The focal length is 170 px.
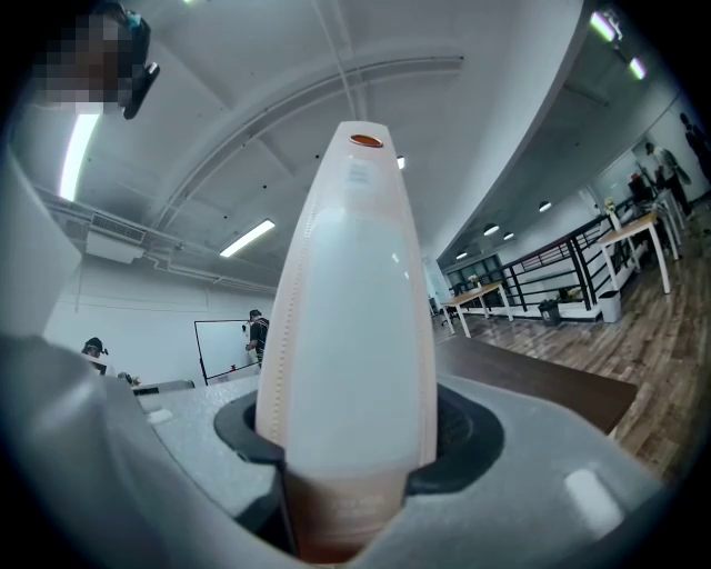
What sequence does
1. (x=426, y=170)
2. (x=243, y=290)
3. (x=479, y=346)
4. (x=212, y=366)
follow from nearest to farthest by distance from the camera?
(x=479, y=346) < (x=212, y=366) < (x=426, y=170) < (x=243, y=290)

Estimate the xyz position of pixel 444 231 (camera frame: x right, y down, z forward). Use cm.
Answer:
(246.4, -149.0, 423.8)

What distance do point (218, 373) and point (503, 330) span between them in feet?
15.394

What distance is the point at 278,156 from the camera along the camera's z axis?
2117 mm

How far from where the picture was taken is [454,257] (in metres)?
5.942

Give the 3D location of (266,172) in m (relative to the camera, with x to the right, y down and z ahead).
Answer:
(-1.502, -1.884, 2.313)

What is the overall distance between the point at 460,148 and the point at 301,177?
286.7cm

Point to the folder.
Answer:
(350,322)

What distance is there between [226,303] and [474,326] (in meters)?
5.922

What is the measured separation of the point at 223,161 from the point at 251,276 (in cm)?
329.8

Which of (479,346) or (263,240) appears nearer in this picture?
(479,346)

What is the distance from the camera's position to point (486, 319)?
10.691ft

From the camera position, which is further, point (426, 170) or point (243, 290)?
point (243, 290)

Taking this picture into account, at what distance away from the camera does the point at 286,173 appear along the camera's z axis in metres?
2.445

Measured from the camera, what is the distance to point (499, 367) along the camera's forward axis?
1.199 feet

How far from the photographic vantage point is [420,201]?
4.565 metres

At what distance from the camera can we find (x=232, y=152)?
5.135ft

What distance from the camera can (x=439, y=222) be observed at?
4290 mm
